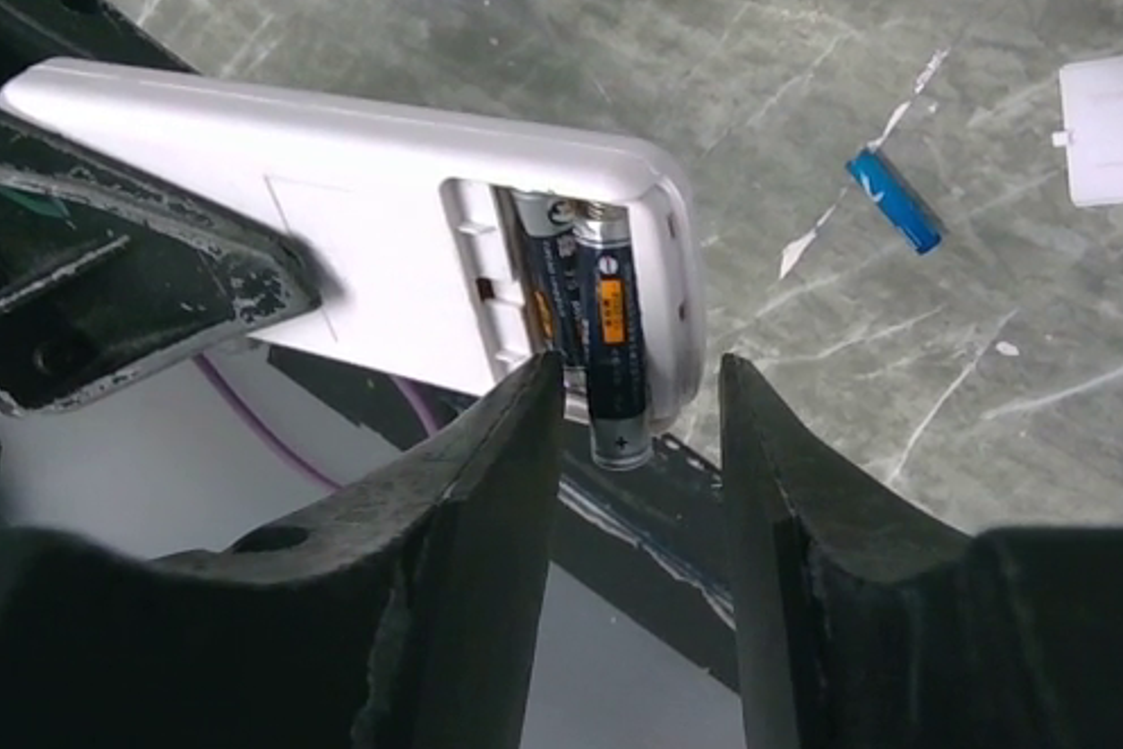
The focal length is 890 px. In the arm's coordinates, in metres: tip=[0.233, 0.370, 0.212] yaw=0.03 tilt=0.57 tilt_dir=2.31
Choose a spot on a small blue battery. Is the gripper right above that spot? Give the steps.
Small blue battery: at (870, 173)
Spot straight below the gripper: (636, 370)
Gap right in the picture: about 0.002 m
Gap up in the picture: about -0.029 m (measured parallel to the ground, though from here the point appears above the landing spot)
Picture right, in the arm's axes = (cos(yaw), sin(yaw)) = (cos(0.03), sin(0.03)) = (1.000, 0.030)
Picture up, in the arm's axes = (-sin(yaw), cos(yaw)) = (-0.030, 1.000)
Move = gap right * picture right + gap up * picture up = 0.002 * (1.000, 0.030) + (-0.029) * (-0.030, 1.000) = (0.003, -0.029) m
Goal = tip + move = (0.233, 0.370) + (0.003, -0.029) = (0.236, 0.341) m
Length of the move = sqrt(0.003^2 + (-0.029)^2) = 0.029 m
Lined up (within 0.02 m)? 0.029 >= 0.02, so no
